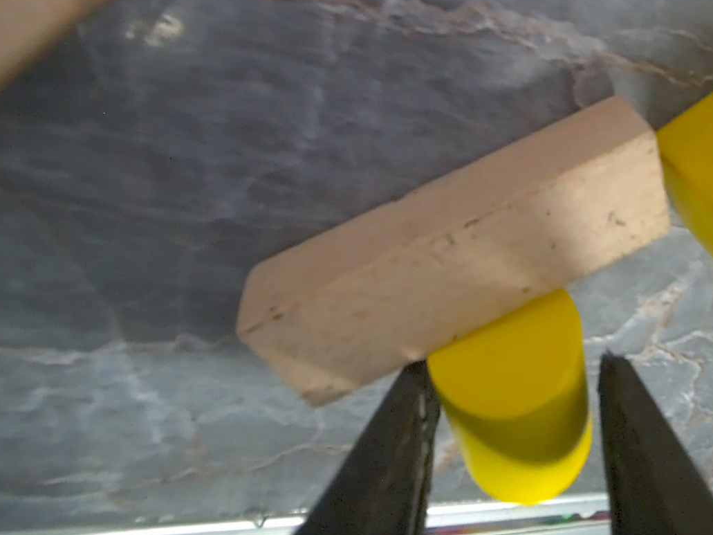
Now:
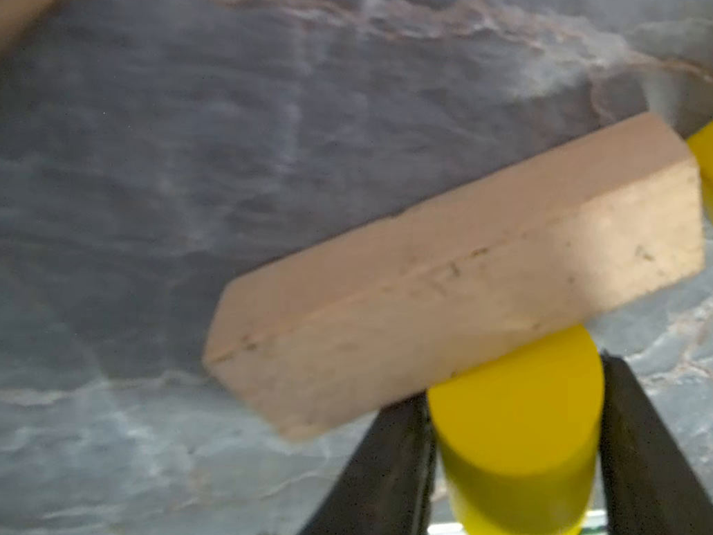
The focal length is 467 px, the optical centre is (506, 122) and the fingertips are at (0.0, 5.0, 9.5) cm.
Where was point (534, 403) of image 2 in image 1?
[519, 357]
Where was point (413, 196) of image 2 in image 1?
[418, 175]
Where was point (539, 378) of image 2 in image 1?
[526, 338]
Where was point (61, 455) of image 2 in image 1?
[72, 418]
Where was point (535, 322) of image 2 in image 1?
[524, 287]
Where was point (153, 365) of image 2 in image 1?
[169, 329]
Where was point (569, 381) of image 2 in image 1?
[553, 339]
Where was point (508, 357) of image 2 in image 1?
[500, 321]
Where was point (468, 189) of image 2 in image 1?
[465, 170]
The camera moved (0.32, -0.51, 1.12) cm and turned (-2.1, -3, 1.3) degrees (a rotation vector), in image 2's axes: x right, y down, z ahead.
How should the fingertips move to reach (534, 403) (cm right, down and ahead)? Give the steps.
Match in image 1: (519, 357)
Lens distortion: small
With the camera's turn undone = (519, 357) rotated by (2.1, 3, -1.3) degrees = (548, 336)
Parallax in y = 336 - 403 = -67 px
Pixels from centre = 336 - 122 = 214 px
Depth = (focal length · move down - pixels from centre · move ahead) / parallax = (467 · (-0.51) - 214 · 1.12) / (-67) = (-238.17 - 239.68) / (-67) = -477.85 / (-67) = 7.1 cm
Right of the camera ≈ 0.4 cm
Down from the camera ≈ 4.0 cm
Offset = (right, down, depth) - fingertips = (0.4, 4.0, 7.1) - (0.0, 5.0, 9.5) = (0.4, -1.0, -2.4) cm
Between the fingers? no
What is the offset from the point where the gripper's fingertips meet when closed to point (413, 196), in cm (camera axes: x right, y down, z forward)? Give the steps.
Match in image 1: (418, 175)
Lens distortion: small
With the camera's turn undone = (418, 175) rotated by (2.1, 3, -1.3) degrees = (444, 159)
Parallax in y = 159 - 196 = -37 px
Pixels from centre = 159 - 122 = 37 px
Depth = (focal length · move down - pixels from centre · move ahead) / parallax = (467 · (-0.51) - 37 · 1.12) / (-37) = (-238.17 - 41.44) / (-37) = -279.61 / (-37) = 7.6 cm
Right of the camera = (x - centre x) · depth / focal length = (413 - 506) · 7.6 / 467 = -1.5 cm
Down from the camera = (y - centre y) · depth / focal length = (196 - 122) · 7.6 / 467 = 1.2 cm
Offset = (right, down, depth) - fingertips = (-1.5, 1.2, 7.6) - (0.0, 5.0, 9.5) = (-1.5, -3.8, -1.9) cm
Between the fingers? no
